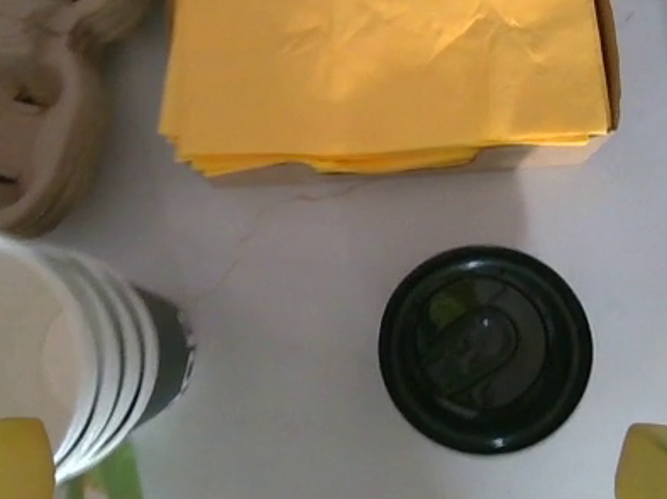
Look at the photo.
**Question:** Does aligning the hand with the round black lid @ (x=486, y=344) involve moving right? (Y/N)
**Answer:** Y

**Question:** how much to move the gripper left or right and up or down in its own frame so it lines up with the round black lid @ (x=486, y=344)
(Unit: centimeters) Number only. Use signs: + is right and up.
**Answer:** [6.9, -11.3]

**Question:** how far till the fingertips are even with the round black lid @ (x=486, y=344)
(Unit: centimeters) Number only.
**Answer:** 17.2

